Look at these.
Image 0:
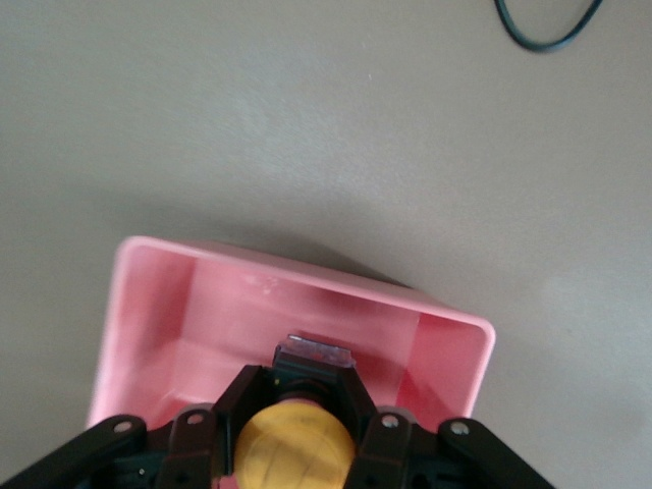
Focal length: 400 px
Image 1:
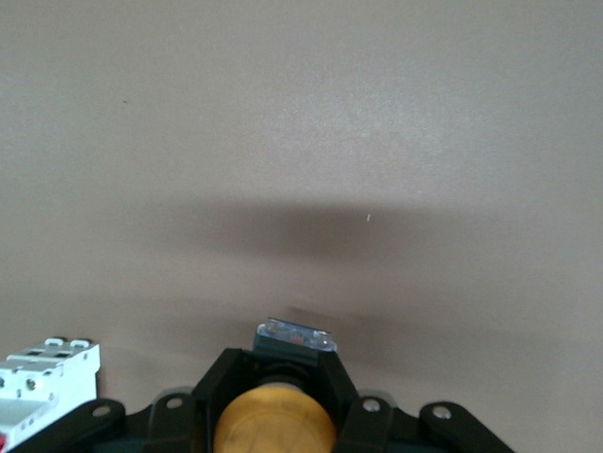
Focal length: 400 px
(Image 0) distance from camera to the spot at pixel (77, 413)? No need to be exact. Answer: 221 mm
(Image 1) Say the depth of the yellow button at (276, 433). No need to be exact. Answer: 119 mm
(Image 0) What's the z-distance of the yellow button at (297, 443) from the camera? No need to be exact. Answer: 118 mm
